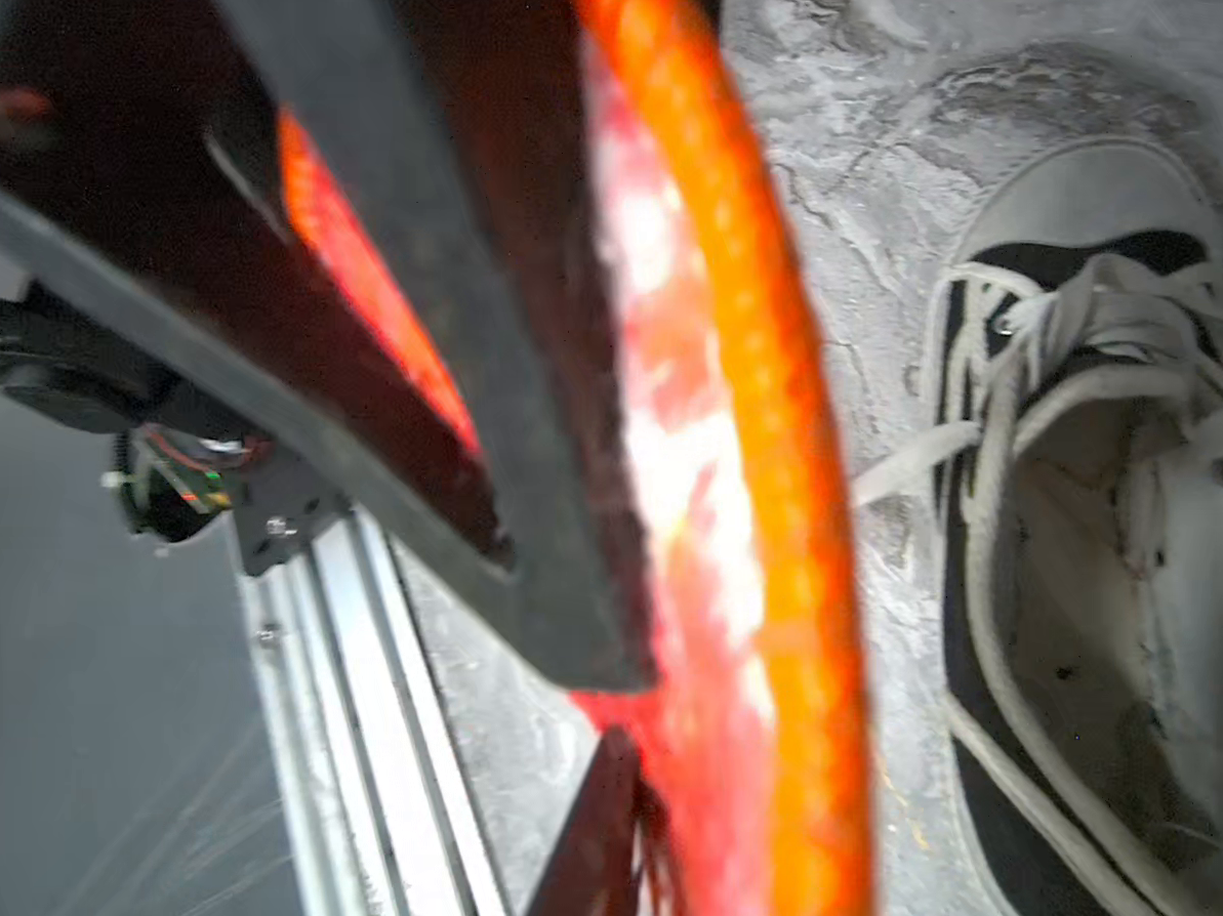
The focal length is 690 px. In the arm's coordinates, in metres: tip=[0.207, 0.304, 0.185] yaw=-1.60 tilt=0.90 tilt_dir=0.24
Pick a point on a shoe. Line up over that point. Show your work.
Shoe: at (1122, 570)
Going straight down, the gripper lands at: (694, 766)
Error right in the image ~ 0.092 m
Error up in the image ~ 0.042 m
Image right, in the arm's axes = (cos(yaw), sin(yaw)) = (cos(-1.60), sin(-1.60)) = (-0.029, -1.000)
Image up, in the arm's axes = (-sin(yaw), cos(yaw)) = (1.000, -0.029)
Move = error right * image right + error up * image up = 0.092 * (-0.029, -1.000) + 0.042 * (1.000, -0.029) = (0.039, -0.093) m
Goal = tip + move = (0.207, 0.304) + (0.039, -0.093) = (0.246, 0.211) m
Distance to move = sqrt(0.039**2 + (-0.093)**2) = 0.101 m
Lined up before moving (within 0.02 m)? 0.101 >= 0.02, so no
